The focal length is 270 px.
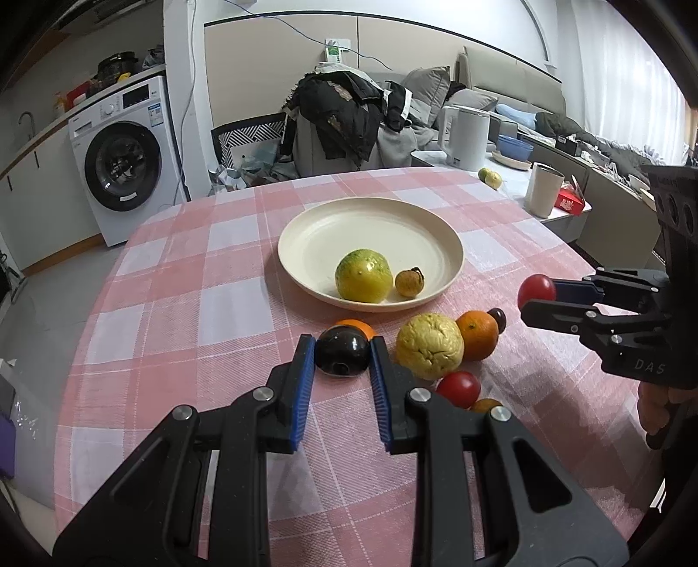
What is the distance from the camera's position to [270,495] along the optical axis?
0.430 feet

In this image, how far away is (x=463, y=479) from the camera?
0.141 ft

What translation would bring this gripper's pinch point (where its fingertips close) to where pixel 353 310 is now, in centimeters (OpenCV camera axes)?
(1.1, -0.2, 11.4)

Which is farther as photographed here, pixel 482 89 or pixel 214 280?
pixel 482 89

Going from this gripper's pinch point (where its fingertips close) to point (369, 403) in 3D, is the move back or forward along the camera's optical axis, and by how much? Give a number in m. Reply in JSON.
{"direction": "forward", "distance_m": 0.058}

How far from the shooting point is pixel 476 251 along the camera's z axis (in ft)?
1.099

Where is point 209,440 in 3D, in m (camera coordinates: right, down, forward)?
(-0.039, 0.049, 0.061)

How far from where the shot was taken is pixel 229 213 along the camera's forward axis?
0.434m

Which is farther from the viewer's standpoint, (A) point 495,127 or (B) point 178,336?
(A) point 495,127

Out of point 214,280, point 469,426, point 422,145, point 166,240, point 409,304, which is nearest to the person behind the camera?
point 469,426

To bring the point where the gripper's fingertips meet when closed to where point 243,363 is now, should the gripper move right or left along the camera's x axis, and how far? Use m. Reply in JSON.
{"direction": "left", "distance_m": 0.086}

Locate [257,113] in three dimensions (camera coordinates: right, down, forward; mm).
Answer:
(-595, -1131, 1575)

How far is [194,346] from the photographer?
0.746 ft

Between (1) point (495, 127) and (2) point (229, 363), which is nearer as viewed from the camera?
(2) point (229, 363)

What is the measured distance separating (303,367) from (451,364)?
123 millimetres

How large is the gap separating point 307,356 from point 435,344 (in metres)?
0.105

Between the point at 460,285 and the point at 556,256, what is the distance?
20.9cm

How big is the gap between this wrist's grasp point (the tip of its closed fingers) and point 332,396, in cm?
8.8

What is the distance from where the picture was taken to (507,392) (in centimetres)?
18.1

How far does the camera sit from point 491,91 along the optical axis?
174.4cm

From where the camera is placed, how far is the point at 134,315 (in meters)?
0.253

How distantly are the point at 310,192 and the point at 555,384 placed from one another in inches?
18.86

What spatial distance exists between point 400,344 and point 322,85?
4.187ft

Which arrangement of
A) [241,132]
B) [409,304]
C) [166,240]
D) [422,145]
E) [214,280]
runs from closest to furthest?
[409,304] < [214,280] < [166,240] < [422,145] < [241,132]

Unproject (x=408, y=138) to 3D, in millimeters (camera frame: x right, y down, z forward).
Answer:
(350, -713, 1249)

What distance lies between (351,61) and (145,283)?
1986mm

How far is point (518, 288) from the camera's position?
0.906ft
